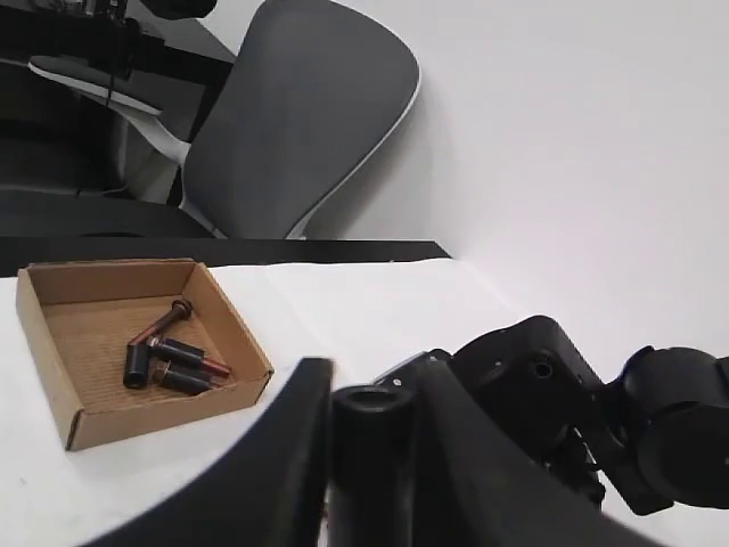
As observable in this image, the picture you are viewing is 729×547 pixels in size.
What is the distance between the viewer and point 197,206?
1267 mm

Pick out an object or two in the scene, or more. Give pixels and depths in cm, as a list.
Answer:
- cardboard box [51,382]: 39.4 cm

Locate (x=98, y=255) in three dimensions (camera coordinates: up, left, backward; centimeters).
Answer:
(-0.6, 26.5, -56.3)

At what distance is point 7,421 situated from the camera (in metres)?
0.38

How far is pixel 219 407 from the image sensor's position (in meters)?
0.45

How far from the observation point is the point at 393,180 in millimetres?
1068

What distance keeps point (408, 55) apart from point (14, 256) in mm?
718

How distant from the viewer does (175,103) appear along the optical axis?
142.0 cm

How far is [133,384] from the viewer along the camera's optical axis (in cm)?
44.3

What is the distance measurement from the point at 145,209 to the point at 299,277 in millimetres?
659

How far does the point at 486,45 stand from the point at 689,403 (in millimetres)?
757

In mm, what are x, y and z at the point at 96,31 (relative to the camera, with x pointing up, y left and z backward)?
(444, 548, -1156)

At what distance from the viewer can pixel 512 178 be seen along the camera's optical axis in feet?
2.85

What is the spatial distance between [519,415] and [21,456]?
1.023 ft

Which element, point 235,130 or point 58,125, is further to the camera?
point 58,125

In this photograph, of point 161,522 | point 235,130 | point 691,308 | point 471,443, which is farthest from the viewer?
point 235,130

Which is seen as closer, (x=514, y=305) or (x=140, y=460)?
(x=140, y=460)

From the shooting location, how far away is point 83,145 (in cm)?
213.8
